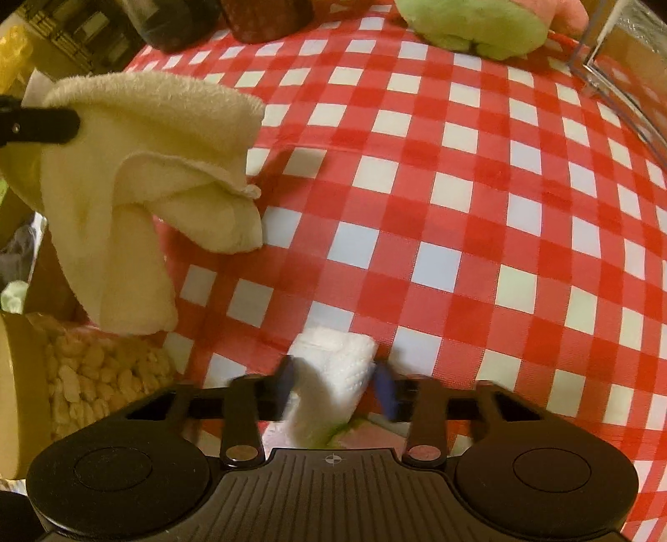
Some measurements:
How far off is the point at (221,45) from whoever took this picture, in cm? Number only. -> 30.1
which one closer to camera, the point at (547,188) or the point at (472,89)? -> point at (547,188)
Depth of the point at (297,292) from the viewer, in cm? Number only. -> 20.1
camera to the point at (325,348) distance pls
Use cm. Number only. -> 14.5
How far back from the lens is the point at (251,178), in cm? Number only. -> 23.1
I want to know how far the point at (359,76) is from the camera. Use cm. Number only. -> 24.0
how far away is the point at (472,89) from the point at (221,45)
Use cm. Number only. -> 32.0
Estimate the true distance between the point at (325,348) and the point at (251,178). Use cm. Number only. -> 15.7
